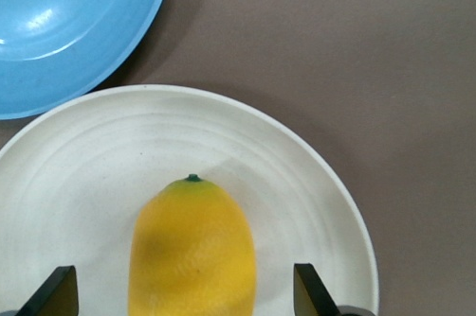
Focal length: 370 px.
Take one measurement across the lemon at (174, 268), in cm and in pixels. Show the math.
Physical span ≈ 5.8 cm
Endpoints: (130, 268), (255, 268)
Span in pixels = 255 − 130 = 125 px
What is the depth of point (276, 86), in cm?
19.8
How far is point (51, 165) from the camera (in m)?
0.202
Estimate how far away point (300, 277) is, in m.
0.136
